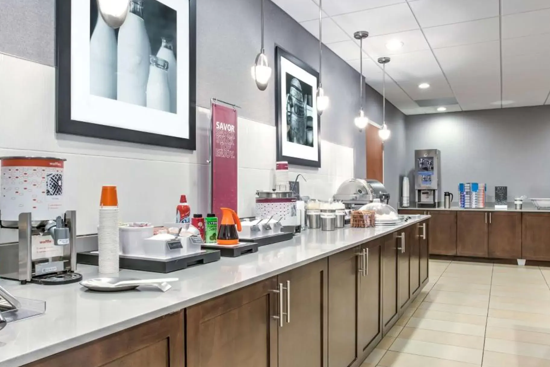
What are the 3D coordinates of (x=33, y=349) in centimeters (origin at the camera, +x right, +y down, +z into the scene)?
(-47, 33, 85)

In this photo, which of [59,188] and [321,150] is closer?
[59,188]

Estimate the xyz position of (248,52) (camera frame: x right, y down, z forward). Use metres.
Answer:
(-0.19, -0.96, 3.28)

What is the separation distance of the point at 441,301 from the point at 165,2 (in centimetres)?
399

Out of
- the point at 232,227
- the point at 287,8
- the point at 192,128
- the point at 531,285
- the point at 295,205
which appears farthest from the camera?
the point at 531,285

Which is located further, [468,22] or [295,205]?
[468,22]

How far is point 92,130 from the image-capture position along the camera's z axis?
198 cm

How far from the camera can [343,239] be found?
2739 mm

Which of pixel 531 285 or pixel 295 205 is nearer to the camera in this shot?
pixel 295 205

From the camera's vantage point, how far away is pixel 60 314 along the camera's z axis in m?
1.10

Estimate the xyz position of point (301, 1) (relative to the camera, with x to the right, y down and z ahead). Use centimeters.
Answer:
(22, -147, 363)

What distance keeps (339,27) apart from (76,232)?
324cm

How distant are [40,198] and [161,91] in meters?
1.07

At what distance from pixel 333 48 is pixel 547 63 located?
105 inches

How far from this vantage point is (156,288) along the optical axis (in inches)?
53.5

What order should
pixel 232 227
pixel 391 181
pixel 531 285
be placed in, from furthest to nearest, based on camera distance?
pixel 391 181
pixel 531 285
pixel 232 227

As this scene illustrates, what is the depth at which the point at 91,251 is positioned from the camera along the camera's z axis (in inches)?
74.0

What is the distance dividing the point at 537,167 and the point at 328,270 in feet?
23.4

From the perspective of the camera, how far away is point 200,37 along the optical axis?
2765mm

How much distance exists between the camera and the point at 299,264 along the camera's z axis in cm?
188

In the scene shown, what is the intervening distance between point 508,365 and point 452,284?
2.65 m

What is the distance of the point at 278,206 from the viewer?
285 cm

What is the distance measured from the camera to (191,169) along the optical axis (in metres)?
2.64
